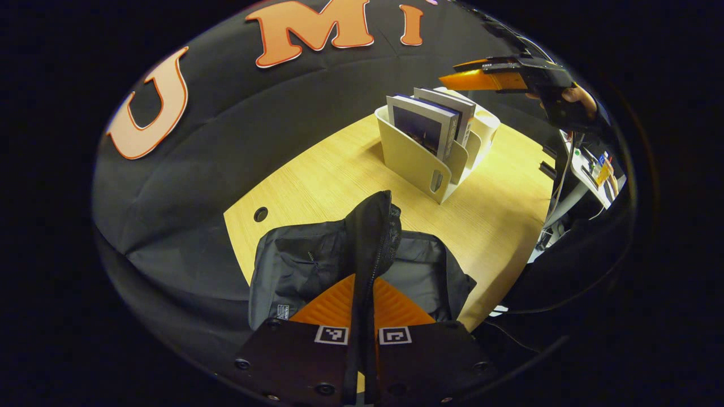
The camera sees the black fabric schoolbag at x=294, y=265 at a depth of 342 millimetres.
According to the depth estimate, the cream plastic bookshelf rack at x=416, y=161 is 378 millimetres from the camera.
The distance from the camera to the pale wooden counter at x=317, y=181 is 538 millimetres.
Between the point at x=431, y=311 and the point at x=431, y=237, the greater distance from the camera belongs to the point at x=431, y=237.
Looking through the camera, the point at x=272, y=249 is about 354 millimetres away.
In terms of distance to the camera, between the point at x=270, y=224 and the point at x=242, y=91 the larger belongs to the point at x=270, y=224.
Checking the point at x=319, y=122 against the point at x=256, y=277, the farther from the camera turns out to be the point at x=319, y=122.
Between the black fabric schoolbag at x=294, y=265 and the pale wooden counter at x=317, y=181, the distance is 302 millimetres.
